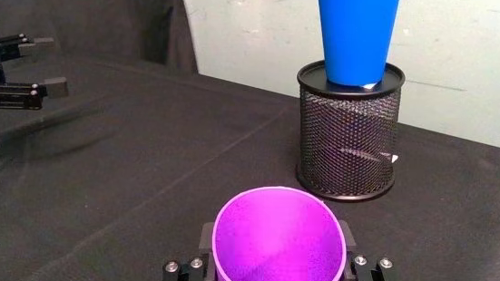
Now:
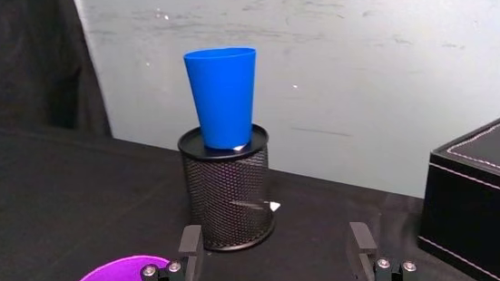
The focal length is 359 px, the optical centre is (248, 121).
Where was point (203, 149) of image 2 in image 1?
[326, 84]
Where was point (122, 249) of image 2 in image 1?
[227, 185]
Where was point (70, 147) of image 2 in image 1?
[167, 82]
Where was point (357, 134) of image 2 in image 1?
[477, 89]
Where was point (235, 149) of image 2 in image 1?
[365, 87]
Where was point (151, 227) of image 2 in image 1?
[255, 166]
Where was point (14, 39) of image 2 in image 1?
out of view
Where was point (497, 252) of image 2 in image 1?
out of view
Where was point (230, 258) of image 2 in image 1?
[346, 209]
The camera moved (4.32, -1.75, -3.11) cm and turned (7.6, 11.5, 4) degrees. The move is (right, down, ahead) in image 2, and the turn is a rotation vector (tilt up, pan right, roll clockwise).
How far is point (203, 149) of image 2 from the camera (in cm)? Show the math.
In image 1: (326, 84)
Lens distortion: small
Corrected for the turn = (326, 84) rotated by (-7.6, -11.5, -4) degrees = (251, 129)
Parallax in x = 251 − 203 = 48 px
Pixels from centre = 251 − 248 = 3 px
Depth = (focal length × move right − pixels from centre × move ahead) ÷ parallax = (359 × 4.32 − 3 × (-3.11)) ÷ 48 = (1550.88 − (-9.33)) ÷ 48 = 1560.21 ÷ 48 = 32.5 cm
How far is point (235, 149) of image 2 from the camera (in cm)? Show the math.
In image 1: (365, 87)
Lens distortion: small
Corrected for the turn = (365, 87) rotated by (-7.6, -11.5, -4) degrees = (288, 130)
Parallax in x = 288 − 235 = 53 px
Pixels from centre = 288 − 248 = 40 px
Depth = (focal length × move right − pixels from centre × move ahead) ÷ parallax = (359 × 4.32 − 40 × (-3.11)) ÷ 53 = (1550.88 − (-124.4)) ÷ 53 = 1675.28 ÷ 53 = 31.6 cm
